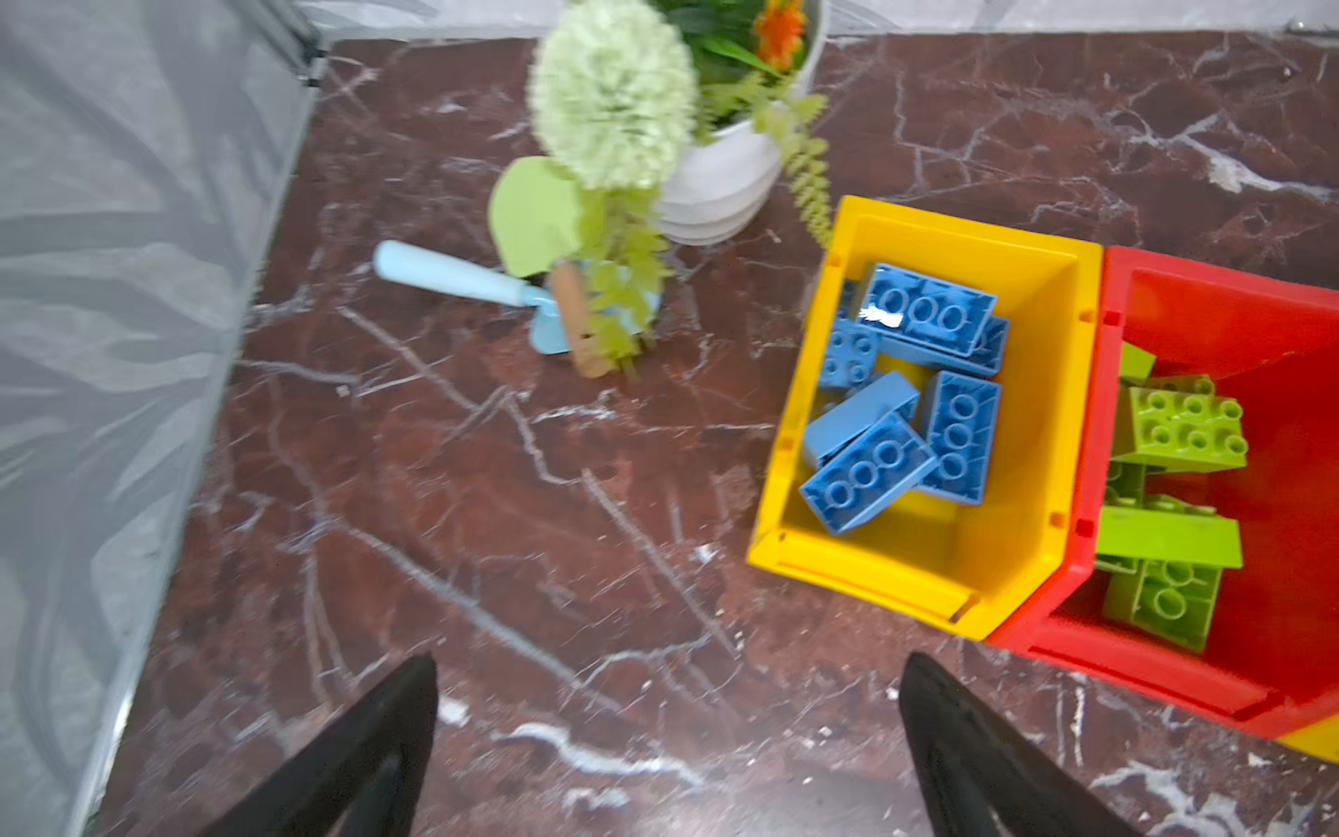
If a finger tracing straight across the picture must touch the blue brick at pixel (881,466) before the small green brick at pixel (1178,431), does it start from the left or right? Left.
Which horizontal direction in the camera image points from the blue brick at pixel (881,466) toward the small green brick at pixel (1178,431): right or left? Right.
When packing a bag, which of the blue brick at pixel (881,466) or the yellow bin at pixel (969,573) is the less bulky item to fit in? The blue brick.
